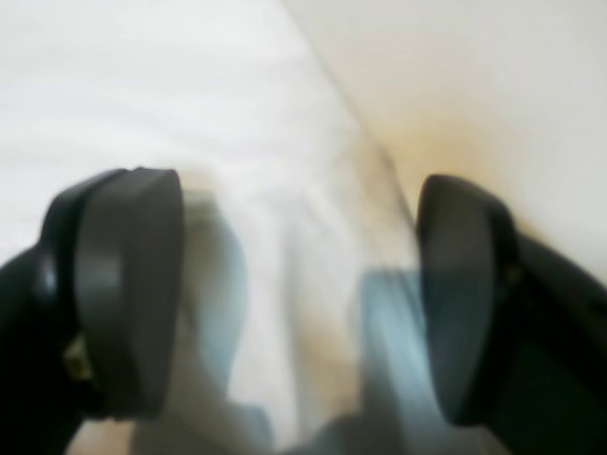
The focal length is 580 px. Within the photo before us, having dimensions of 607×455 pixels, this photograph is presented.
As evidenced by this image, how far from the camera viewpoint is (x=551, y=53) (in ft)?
0.384

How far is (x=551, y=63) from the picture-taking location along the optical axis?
4.60 inches

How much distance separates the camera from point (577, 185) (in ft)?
0.377

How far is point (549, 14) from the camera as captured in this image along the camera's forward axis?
117 millimetres

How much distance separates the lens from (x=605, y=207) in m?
0.114

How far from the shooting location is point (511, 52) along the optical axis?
0.119m
